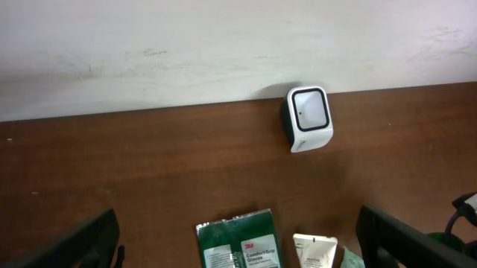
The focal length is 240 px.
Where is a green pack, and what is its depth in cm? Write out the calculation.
Pixel: (237, 240)
Endpoints: (201, 252), (276, 238)
Span in pixels = √((276 - 201)² + (252 - 238)²) = 76 px
Real span ≈ 13.9 cm
Distance = focal length × real span / span in pixels = 240 × 13.9 / 76 = 43.9 cm
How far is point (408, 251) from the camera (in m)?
0.068
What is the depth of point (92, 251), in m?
0.078
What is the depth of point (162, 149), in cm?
50.9
